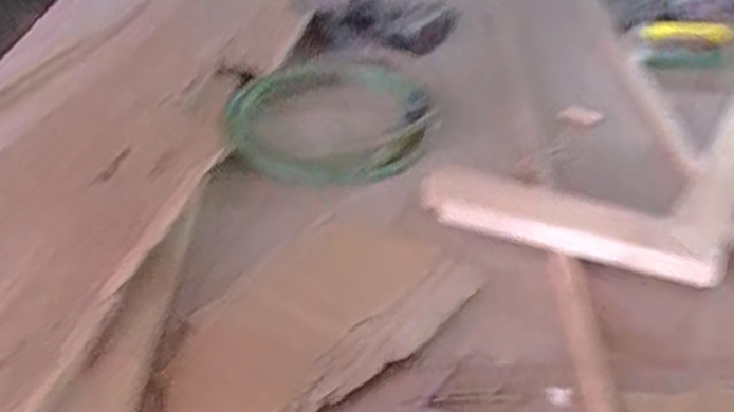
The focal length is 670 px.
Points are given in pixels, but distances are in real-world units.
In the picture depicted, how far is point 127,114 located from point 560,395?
2.320 feet

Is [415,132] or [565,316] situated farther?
[415,132]

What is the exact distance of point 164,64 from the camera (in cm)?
102.1

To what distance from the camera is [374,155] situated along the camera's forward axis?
0.848 m

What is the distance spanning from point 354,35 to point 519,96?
0.384m

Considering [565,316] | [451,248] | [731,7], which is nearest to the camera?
[565,316]

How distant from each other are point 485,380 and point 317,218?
284mm

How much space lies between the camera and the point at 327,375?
0.584 m

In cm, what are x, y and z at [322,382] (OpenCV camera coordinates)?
(-3.9, 15.2, 57.7)

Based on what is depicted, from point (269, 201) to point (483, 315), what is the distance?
292 millimetres

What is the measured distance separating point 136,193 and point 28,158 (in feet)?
0.427

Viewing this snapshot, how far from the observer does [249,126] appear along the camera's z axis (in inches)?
35.14

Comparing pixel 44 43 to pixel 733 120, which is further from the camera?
pixel 44 43

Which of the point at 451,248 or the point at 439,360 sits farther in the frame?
the point at 451,248

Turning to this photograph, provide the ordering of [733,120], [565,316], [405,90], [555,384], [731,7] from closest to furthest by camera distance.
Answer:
[555,384], [565,316], [733,120], [405,90], [731,7]

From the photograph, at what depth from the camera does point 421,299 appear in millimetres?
670

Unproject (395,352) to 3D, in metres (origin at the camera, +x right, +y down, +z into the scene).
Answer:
(0.025, 0.132, 0.607)

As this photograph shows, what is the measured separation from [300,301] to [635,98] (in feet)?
1.894

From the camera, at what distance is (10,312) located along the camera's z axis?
0.594m

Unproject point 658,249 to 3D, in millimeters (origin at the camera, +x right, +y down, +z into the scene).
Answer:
(295, 44, 682)

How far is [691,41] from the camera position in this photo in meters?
1.080

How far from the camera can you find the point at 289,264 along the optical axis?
2.400 ft

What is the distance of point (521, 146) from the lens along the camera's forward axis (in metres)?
0.867
